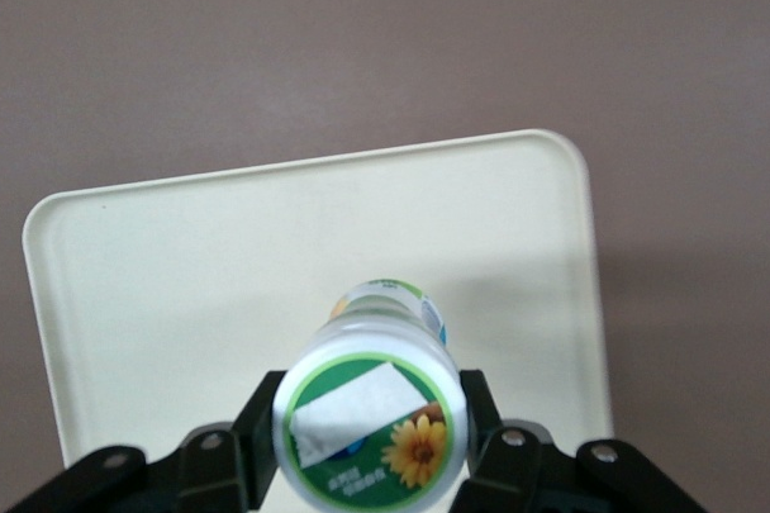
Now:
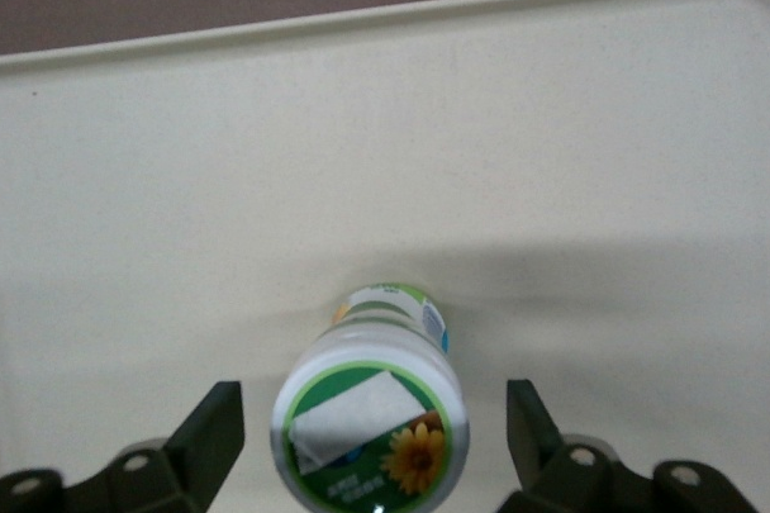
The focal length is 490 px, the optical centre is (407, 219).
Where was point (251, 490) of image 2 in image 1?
hidden
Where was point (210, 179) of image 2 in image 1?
[210, 259]
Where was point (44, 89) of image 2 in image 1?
[109, 205]
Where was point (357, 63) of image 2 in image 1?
[297, 189]
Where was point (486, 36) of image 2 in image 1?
[374, 172]
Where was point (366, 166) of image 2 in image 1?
[304, 251]
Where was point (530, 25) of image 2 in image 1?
[400, 166]
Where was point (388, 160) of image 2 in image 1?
[317, 247]
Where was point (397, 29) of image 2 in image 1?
[320, 169]
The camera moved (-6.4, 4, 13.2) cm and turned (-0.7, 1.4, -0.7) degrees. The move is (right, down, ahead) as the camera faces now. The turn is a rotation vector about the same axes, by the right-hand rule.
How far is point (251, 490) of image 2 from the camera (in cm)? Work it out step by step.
Match in image 1: hidden, so can't triangulate
Estimated depth ≈ 22.5 cm
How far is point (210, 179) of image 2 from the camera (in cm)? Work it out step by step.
Match in image 1: (210, 259)
Lens distortion: small
Without the rotation = (210, 259) rotated by (0.7, -1.4, 0.7) degrees = (196, 251)
Shift in y = 251 − 179 = 72 px
Pixels from centre = 251 − 219 = 32 px
Depth = (focal length × move down − pixels from centre × move ahead) ÷ shift = (490 × 4 − 32 × 13.2) ÷ 72 = (1960 − 422.4) ÷ 72 = 1537.6 ÷ 72 = 21.4 cm
